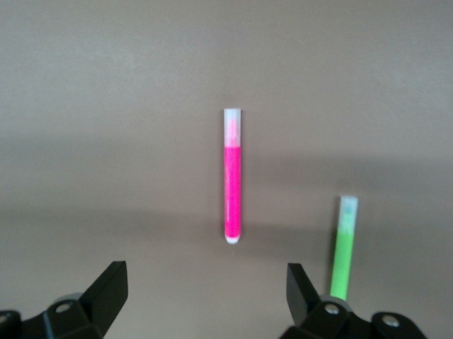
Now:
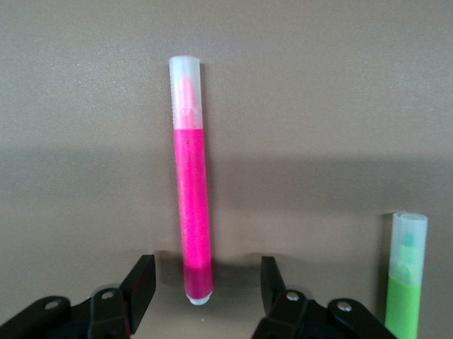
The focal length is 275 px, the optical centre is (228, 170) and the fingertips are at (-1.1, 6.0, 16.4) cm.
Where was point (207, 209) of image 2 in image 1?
[239, 190]
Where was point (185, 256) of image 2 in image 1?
[227, 215]
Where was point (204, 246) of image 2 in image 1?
[238, 210]
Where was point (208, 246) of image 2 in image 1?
[240, 210]
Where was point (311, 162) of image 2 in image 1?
[298, 165]
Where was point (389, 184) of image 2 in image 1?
[339, 179]
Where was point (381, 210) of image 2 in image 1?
[334, 194]
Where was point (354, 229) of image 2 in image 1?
[319, 204]
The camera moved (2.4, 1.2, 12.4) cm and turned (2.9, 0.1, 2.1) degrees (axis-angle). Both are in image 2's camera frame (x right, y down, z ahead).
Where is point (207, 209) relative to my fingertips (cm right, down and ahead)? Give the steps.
Same point in image 1: (239, 190)
Lens distortion: small
Without the rotation = (239, 190) rotated by (-2.9, -0.1, -2.1) degrees = (240, 204)
Disparity in x = 240 - 207 = 33 px
Pixels from centre = 240 - 228 = 12 px
Depth = (focal length · move right - pixels from centre · move ahead) / disparity = (275 · 2.4 - 12 · 12.4) / 33 = (660 - 148.8) / 33 = 511.2 / 33 = 15.5 cm
Right of the camera = (x - centre x) · depth / focal length = (207 - 228) · 15.5 / 275 = -1.2 cm
Down from the camera = (y - centre y) · depth / focal length = (209 - 170) · 15.5 / 275 = 2.2 cm
From the fingertips = (right, down, depth) - fingertips = (-1.2, 2.2, 15.5) - (-1.1, 6.0, 16.4) = (-0.1, -3.8, -0.9) cm
Between the fingers? no
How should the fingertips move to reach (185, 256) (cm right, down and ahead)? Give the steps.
Same point in image 1: (227, 215)
Lens distortion: small
Without the rotation = (227, 215) rotated by (-2.9, -0.1, -2.1) degrees = (228, 229)
Disparity in x = 228 - 185 = 43 px
Pixels from centre = 228 - 228 = 0 px
Depth = (focal length · move right - pixels from centre · move ahead) / disparity = (275 · 2.4 - 0 · 12.4) / 43 = (660 - 0) / 43 = 660 / 43 = 15.3 cm
Right of the camera = (x - centre x) · depth / focal length = (185 - 228) · 15.3 / 275 = -2.4 cm
Down from the camera = (y - centre y) · depth / focal length = (256 - 170) · 15.3 / 275 = 4.8 cm
From the fingertips = (right, down, depth) - fingertips = (-2.4, 4.8, 15.3) - (-1.1, 6.0, 16.4) = (-1.3, -1.2, -1.1) cm
Between the fingers? maybe
